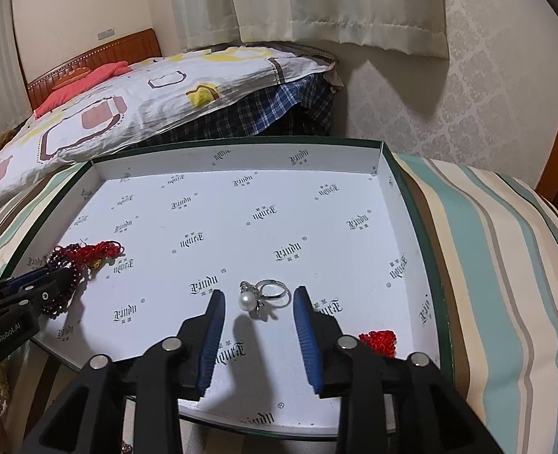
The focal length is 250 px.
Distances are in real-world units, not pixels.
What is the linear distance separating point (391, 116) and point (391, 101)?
2.05 inches

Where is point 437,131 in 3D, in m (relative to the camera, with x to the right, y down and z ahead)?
(0.459, -0.272, 0.566)

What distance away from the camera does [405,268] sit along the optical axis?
5.78 inches

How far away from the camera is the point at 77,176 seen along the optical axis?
21.6 centimetres

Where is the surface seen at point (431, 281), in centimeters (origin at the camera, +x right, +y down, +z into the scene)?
(8.3, 2.8, 11.4)

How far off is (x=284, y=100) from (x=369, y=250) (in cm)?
59.4

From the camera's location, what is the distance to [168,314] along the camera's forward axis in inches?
5.38

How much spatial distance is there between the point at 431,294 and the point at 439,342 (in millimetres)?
27

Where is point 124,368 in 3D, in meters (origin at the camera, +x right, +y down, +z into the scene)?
(-0.052, 0.048, 0.062)

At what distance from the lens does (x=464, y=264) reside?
14.9 cm

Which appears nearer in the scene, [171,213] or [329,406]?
[329,406]

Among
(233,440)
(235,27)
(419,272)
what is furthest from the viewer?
(235,27)

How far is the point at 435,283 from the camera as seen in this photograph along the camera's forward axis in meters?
0.111

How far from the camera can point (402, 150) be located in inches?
27.75

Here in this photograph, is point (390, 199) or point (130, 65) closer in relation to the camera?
point (390, 199)

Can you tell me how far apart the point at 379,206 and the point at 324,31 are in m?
0.692

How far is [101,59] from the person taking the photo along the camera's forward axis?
4.837ft

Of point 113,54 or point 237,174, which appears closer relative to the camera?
point 237,174

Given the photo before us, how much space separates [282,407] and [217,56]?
0.964 metres

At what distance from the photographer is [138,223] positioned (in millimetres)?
196

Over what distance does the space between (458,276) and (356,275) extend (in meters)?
0.083

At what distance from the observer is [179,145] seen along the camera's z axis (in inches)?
8.91

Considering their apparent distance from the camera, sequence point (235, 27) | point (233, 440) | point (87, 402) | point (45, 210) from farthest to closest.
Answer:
1. point (235, 27)
2. point (45, 210)
3. point (233, 440)
4. point (87, 402)
